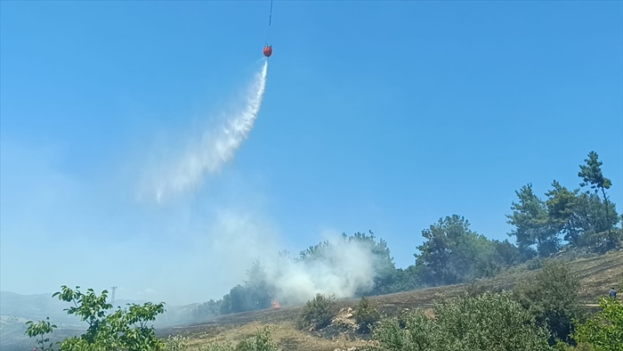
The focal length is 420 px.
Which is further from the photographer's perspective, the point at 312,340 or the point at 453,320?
the point at 312,340

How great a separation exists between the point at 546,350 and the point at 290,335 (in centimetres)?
4340

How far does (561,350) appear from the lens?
2977 centimetres

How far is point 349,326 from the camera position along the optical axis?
6091 centimetres

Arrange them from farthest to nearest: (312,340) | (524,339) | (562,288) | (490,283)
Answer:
(490,283)
(312,340)
(562,288)
(524,339)

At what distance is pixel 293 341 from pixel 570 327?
1283 inches

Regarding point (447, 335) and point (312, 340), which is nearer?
point (447, 335)

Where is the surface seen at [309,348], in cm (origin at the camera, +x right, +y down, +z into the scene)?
(-27, 2077, 5066)

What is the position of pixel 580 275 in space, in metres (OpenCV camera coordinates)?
(40.09, 14.91, 62.88)

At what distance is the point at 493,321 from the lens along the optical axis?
79.9 feet

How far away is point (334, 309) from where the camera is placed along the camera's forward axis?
70.2 metres

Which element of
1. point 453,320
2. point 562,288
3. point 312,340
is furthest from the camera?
point 312,340

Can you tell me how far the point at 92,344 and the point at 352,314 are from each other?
47929 millimetres

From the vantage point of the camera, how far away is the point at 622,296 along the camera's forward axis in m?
43.0

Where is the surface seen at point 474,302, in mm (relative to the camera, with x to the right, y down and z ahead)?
(11235, 8724, 29047)

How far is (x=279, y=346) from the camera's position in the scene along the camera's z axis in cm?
5384

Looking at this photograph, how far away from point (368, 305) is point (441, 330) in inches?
1484

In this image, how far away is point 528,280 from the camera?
2281 inches

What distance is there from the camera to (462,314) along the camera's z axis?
94.4 feet

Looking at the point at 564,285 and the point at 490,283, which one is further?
the point at 490,283

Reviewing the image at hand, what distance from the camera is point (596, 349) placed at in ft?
90.0

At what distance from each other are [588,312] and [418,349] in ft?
82.3

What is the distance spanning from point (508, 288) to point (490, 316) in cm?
4720
